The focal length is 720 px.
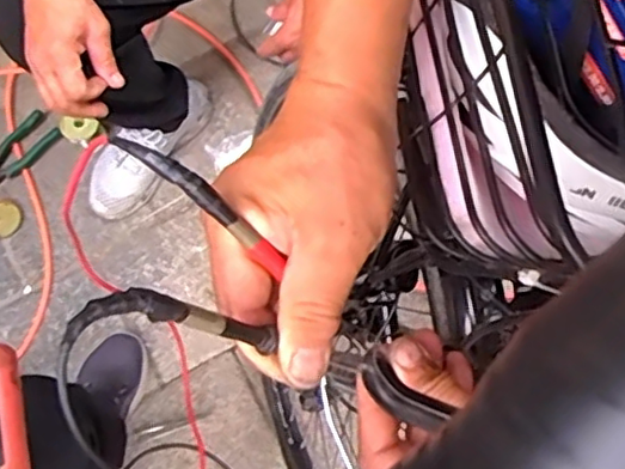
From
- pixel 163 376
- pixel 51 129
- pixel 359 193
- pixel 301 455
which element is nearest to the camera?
pixel 359 193

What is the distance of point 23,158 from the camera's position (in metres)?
1.202

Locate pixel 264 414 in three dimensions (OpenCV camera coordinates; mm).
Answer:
(-73, 276, 1106)

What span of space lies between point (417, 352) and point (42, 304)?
35.52 inches

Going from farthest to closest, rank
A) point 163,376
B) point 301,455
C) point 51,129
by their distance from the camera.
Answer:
1. point 51,129
2. point 163,376
3. point 301,455

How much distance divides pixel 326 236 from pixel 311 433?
0.736 metres

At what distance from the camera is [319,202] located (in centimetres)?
31.4

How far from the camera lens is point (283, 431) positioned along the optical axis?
105.0 cm

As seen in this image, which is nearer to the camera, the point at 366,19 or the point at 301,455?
the point at 366,19

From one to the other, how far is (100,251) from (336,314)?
0.935 m

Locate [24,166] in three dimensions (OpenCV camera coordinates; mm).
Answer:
(-487, -114, 1203)

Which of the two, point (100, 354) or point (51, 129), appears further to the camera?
point (51, 129)

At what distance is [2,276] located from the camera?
1.155 metres

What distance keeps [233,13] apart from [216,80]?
0.136 meters

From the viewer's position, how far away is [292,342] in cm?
32.1

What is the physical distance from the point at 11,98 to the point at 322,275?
1103mm

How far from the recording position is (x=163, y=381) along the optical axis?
3.668 ft

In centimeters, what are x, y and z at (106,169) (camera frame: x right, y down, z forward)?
(-33.9, -10.8, 118.0)

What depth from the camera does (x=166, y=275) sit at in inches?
46.76

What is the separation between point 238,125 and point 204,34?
19.7 cm

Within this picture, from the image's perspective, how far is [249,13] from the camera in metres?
1.334

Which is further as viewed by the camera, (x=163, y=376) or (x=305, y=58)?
(x=163, y=376)

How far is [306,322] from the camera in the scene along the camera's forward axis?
31.9 cm
